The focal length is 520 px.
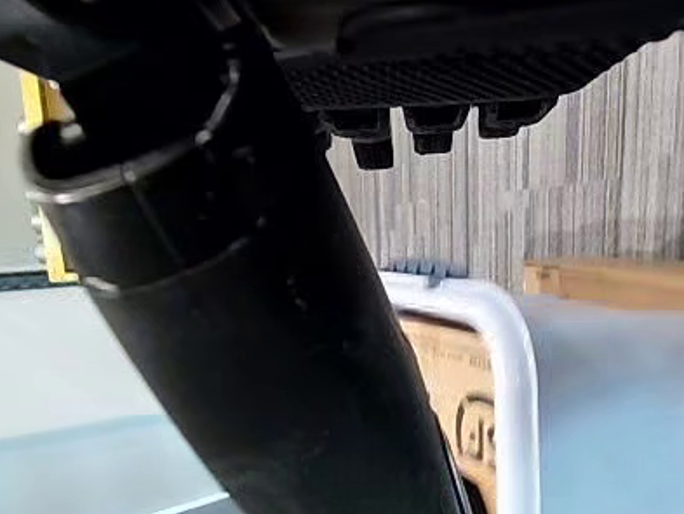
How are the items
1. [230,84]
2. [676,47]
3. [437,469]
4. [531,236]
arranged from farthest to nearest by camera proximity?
[531,236], [676,47], [437,469], [230,84]

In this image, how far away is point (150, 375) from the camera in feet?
0.236

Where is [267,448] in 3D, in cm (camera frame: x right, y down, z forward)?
(-1.1, 2.7, 7.5)

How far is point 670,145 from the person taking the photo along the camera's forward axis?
2.263 feet

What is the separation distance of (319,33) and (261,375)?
44 millimetres

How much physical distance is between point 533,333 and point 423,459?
32.4 cm

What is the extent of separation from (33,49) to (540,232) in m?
0.984

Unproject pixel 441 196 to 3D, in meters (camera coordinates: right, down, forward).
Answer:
(0.245, -0.149, 1.288)

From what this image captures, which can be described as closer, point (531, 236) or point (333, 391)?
point (333, 391)

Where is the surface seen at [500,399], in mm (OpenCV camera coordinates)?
(114, 103, 365)

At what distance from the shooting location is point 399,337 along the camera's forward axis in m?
0.082

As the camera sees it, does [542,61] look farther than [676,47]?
No

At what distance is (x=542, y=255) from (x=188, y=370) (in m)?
0.966

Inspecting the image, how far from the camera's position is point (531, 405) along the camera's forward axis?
14.10 inches

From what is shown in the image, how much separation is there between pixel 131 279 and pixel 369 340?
0.105 ft

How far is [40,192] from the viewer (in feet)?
0.198

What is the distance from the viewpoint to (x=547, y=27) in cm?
6.5

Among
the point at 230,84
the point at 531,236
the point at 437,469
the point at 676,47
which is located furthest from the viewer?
the point at 531,236

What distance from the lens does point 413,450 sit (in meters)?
0.084

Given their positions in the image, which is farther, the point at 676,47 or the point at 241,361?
the point at 676,47

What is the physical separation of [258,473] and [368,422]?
1.8 centimetres

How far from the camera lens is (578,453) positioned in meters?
0.382

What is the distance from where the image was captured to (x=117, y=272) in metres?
0.063
